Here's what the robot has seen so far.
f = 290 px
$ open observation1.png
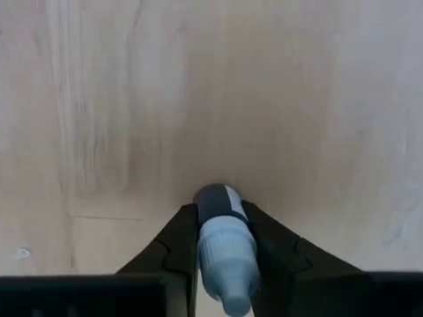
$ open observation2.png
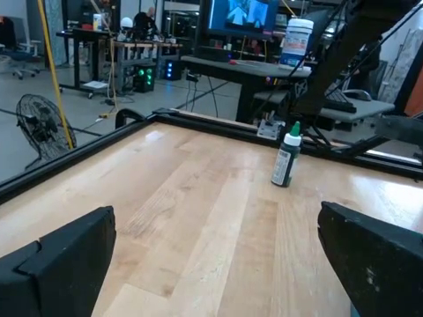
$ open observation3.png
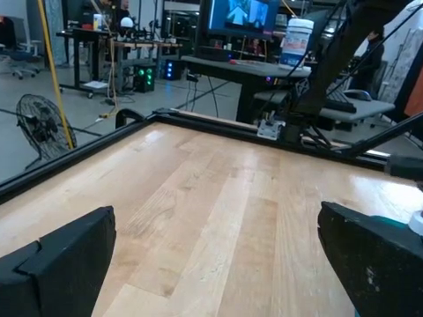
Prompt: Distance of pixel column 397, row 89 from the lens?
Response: roughly 193.9 inches

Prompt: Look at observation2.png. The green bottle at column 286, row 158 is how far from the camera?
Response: roughly 20.9 inches

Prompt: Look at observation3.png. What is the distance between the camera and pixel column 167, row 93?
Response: roughly 169.9 inches

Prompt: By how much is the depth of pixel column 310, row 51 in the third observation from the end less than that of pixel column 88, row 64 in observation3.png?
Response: 156.8 inches

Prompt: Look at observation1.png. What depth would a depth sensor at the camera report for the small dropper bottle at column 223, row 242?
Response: roughly 2.7 inches

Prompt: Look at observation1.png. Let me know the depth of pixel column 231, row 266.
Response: roughly 2.6 inches

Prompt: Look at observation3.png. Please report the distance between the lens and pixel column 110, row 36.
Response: roughly 141.8 inches

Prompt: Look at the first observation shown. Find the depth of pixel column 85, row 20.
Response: roughly 3.4 inches

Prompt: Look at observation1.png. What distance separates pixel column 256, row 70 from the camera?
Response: roughly 3.6 inches

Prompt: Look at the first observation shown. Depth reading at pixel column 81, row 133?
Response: roughly 3.8 inches

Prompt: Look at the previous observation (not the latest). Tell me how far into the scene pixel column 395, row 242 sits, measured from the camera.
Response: roughly 2.9 inches

